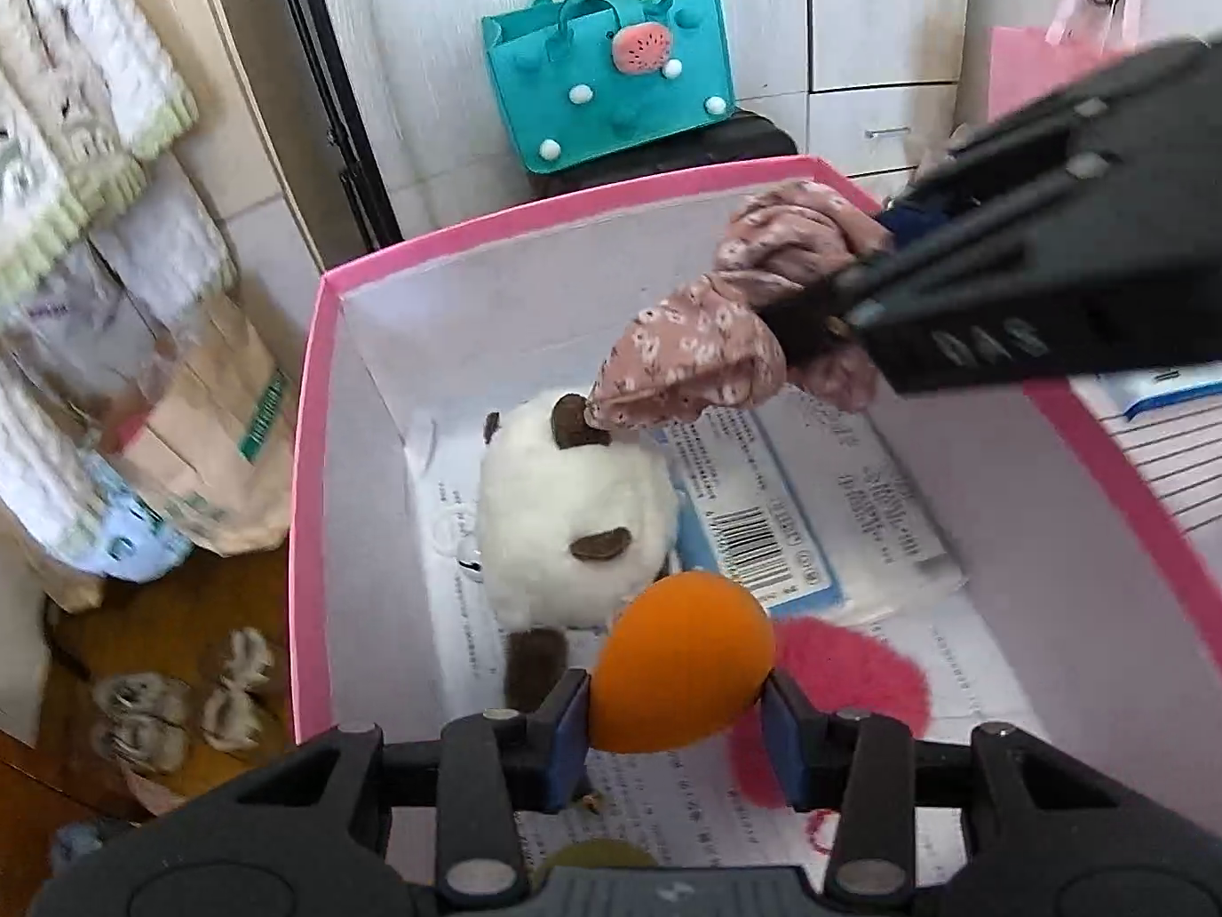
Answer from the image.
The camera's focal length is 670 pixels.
Q: In a coordinate system for this image where y increases upward, would the red fuzzy ball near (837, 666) get a lower y value than the white plush panda?
A: Yes.
Q: Which side of the white plush panda is the inner side, facing the red fuzzy ball, in the image, right or left?
A: Right.
Q: Sweeping the white plush panda away from the red fuzzy ball means moving it which way in the image, left or right?
A: Left.
